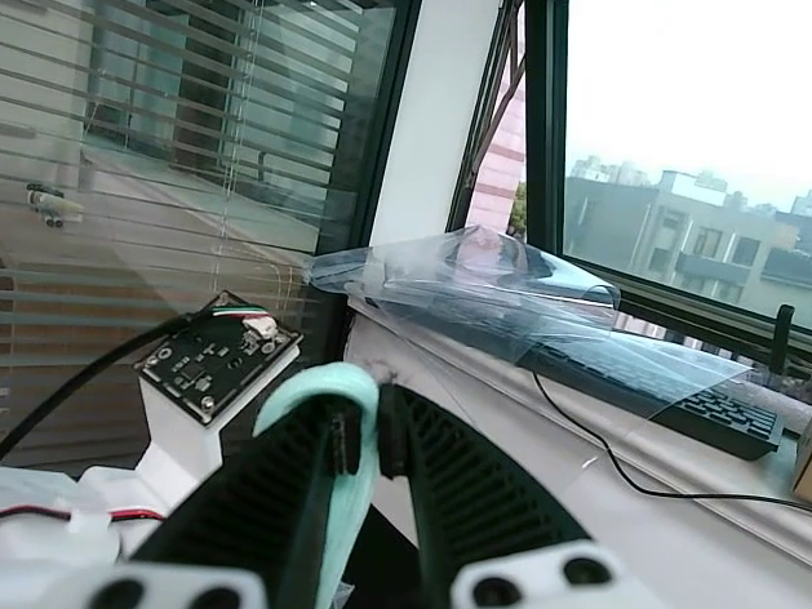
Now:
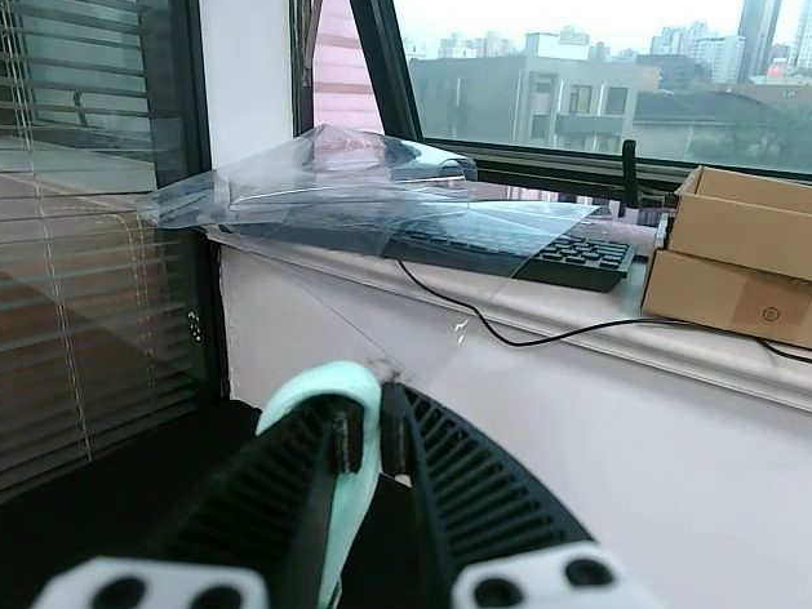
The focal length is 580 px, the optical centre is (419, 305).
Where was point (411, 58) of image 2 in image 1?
[569, 181]
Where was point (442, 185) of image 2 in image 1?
[581, 307]
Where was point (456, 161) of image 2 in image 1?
[606, 289]
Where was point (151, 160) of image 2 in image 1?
[317, 225]
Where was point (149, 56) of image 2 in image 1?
[344, 137]
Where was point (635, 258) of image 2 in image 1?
[784, 432]
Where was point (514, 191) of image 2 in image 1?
[647, 326]
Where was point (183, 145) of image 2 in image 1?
[351, 219]
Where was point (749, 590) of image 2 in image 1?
out of view
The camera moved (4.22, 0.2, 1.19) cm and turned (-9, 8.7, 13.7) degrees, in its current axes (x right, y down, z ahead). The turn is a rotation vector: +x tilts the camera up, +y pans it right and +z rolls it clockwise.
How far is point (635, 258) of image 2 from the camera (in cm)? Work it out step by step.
Same point in image 1: (784, 432)
Lens distortion: small
Corrected for the turn = (784, 432) rotated by (9, -8.7, -13.7) degrees = (676, 262)
Shift in x = 676 − 635 = 41 px
Pixels from centre = 676 − 419 = 257 px
Depth = (focal length × move right − pixels from centre × move ahead) ÷ shift = (580 × 4.22 − 257 × 1.19) ÷ 41 = (2447.6 − 305.83) ÷ 41 = 2141.77 ÷ 41 = 52.2 cm
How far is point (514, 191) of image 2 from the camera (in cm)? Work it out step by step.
Same point in image 1: (647, 326)
Lens distortion: small
Corrected for the turn = (647, 326) rotated by (9, -8.7, -13.7) degrees = (541, 194)
Shift in x = 541 − 514 = 27 px
Pixels from centre = 541 − 419 = 122 px
Depth = (focal length × move right − pixels from centre × move ahead) ÷ shift = (580 × 4.22 − 122 × 1.19) ÷ 27 = (2447.6 − 145.18) ÷ 27 = 2302.42 ÷ 27 = 85.3 cm
